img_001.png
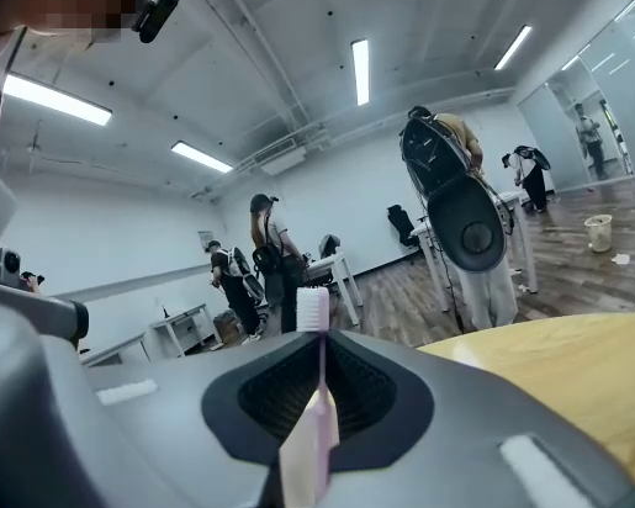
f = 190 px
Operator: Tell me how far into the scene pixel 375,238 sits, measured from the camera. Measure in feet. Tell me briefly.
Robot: Approximately 12.0 feet.
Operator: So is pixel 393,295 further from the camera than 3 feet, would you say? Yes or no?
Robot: yes
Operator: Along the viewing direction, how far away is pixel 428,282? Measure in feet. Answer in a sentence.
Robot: I'd estimate 6.9 feet.
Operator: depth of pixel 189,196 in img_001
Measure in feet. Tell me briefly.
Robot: Looks like 12.0 feet.
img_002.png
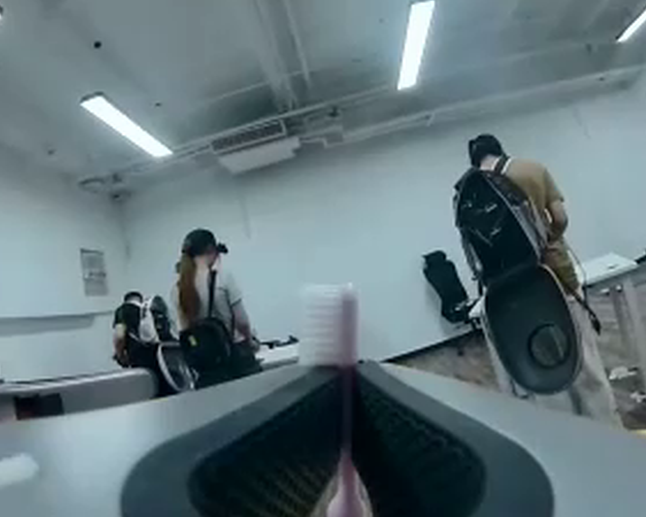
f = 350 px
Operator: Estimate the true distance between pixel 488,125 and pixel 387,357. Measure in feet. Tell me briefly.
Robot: About 10.5 feet.
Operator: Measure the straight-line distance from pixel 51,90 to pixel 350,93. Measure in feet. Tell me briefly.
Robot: About 10.4 feet.
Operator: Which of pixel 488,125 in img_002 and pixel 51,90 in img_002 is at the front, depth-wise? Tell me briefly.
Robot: pixel 51,90 in img_002
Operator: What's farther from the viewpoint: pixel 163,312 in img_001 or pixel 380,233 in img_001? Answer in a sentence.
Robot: Pixel 380,233 in img_001 is farther.
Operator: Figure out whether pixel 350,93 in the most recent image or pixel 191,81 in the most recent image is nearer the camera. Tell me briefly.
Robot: Pixel 191,81 in the most recent image, it seems.
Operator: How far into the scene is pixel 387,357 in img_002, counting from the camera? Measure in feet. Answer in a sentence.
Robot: It's roughly 13.3 feet from the lens.
